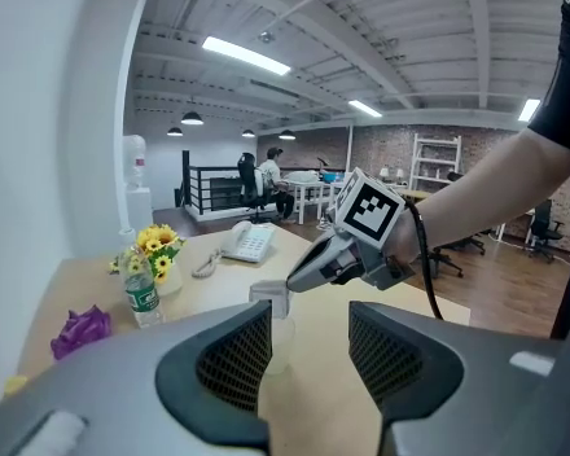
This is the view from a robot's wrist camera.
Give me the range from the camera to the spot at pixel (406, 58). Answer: 2075 mm
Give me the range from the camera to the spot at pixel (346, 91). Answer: 3770 mm
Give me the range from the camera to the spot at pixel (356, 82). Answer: 3248 mm
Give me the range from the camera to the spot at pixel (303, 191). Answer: 3322 mm
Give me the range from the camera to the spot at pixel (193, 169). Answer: 3409 mm
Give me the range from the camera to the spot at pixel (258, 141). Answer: 5728 mm
